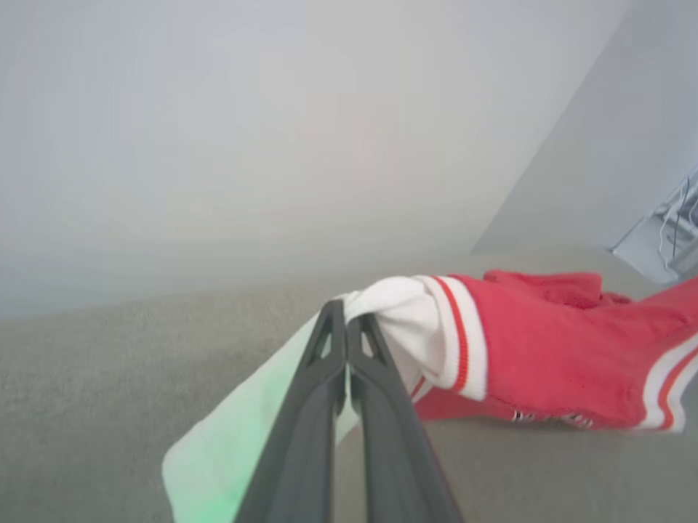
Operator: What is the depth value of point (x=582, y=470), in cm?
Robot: 28 cm.
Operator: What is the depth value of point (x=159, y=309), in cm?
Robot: 29 cm.
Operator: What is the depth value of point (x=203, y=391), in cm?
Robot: 25 cm.
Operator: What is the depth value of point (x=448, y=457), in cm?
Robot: 25 cm.
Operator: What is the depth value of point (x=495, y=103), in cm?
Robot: 54 cm.
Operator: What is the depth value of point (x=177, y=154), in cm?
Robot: 37 cm.
